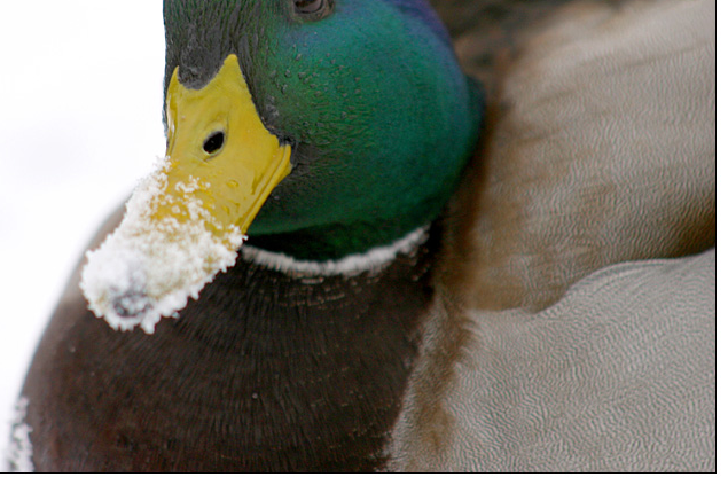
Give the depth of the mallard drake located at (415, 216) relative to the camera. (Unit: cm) approximately 24.6 centimeters
